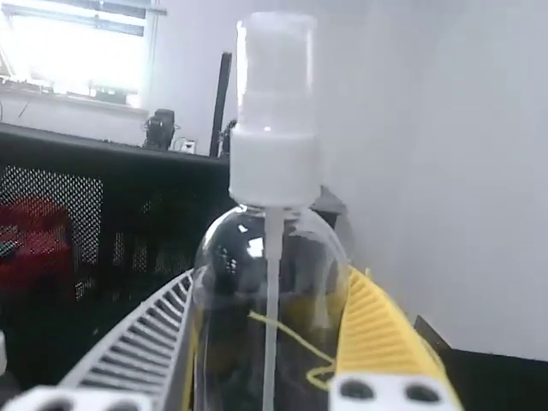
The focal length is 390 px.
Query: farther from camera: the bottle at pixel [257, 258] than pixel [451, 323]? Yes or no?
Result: no
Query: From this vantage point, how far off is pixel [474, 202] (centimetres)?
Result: about 95.2 cm
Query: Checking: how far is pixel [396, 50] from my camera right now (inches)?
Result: about 46.6 in
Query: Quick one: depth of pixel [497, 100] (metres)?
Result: about 0.895 m
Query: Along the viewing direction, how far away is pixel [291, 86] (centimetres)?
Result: about 9.1 cm
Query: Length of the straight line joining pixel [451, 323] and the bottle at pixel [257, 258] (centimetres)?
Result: about 108.1 cm
